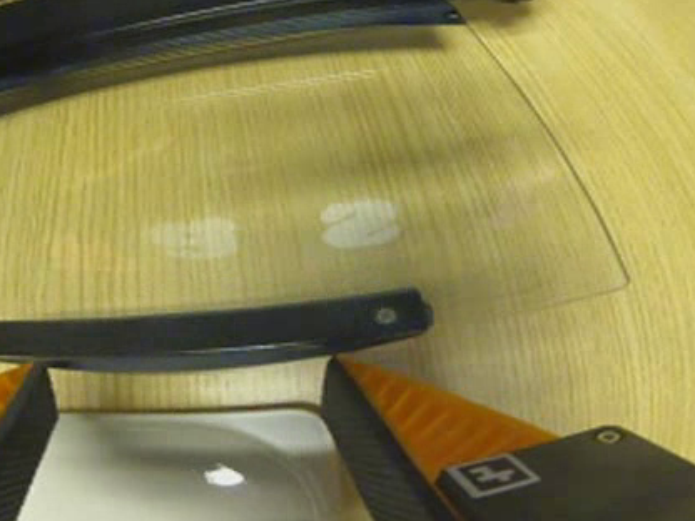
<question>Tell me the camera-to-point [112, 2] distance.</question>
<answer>It's roughly 0.213m from the lens.</answer>
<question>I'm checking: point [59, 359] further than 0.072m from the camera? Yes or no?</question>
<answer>yes</answer>
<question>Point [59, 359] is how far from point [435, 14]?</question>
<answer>Straight line: 0.224m.</answer>
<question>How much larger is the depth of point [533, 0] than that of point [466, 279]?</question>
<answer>0.058m.</answer>
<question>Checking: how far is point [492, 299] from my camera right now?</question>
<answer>Estimated at 0.215m.</answer>
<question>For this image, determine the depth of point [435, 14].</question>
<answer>It's about 0.225m away.</answer>
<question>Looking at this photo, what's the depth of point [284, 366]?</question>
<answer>I'd estimate 0.203m.</answer>
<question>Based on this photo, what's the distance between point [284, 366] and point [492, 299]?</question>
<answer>Just about 0.086m.</answer>
